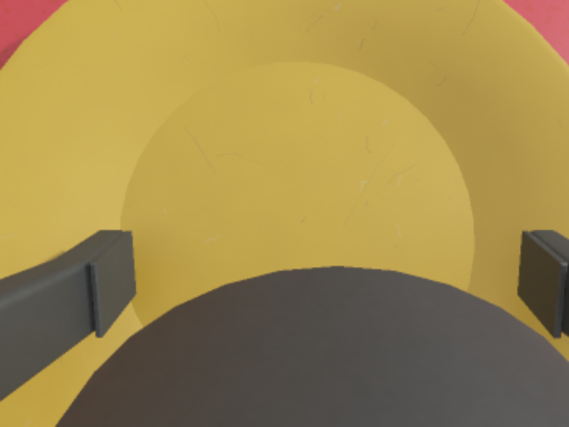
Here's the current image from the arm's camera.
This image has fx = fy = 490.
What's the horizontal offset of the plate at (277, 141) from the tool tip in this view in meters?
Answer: Left by 0.015 meters.
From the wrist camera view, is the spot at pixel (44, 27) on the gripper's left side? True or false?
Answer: True.
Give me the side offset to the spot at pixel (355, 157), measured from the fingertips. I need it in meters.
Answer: Right by 0.009 meters.
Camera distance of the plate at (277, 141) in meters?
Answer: 0.152 meters.
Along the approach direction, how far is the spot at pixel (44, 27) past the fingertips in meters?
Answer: 0.022 meters.
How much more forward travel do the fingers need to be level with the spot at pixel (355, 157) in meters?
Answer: 0.029 meters.
